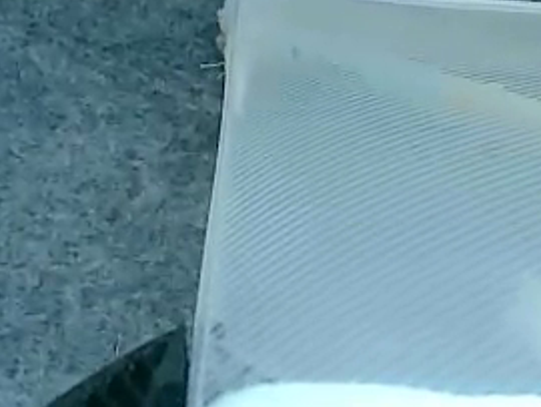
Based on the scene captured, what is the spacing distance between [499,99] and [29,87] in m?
0.140

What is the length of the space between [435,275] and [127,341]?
91 mm

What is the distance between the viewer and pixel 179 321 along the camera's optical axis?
0.263 metres

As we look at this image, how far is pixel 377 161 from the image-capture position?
245mm

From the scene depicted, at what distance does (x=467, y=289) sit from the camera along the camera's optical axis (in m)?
0.229

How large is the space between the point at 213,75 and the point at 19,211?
2.86 inches

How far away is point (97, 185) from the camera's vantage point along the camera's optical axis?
26.9cm

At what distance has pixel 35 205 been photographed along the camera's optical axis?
266mm

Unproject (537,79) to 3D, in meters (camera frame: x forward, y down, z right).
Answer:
(0.272, -0.036, 0.078)

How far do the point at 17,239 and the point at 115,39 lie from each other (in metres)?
0.069

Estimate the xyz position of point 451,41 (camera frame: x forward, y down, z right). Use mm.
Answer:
(275, -48, 54)

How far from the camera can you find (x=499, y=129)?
257 mm

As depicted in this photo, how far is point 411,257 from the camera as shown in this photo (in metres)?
0.233

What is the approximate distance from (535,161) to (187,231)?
10.0 centimetres

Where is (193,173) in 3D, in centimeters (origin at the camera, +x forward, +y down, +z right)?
(27.3, -0.9, -2.3)

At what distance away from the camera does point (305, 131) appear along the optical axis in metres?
0.253

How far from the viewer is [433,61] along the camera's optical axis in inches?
10.70
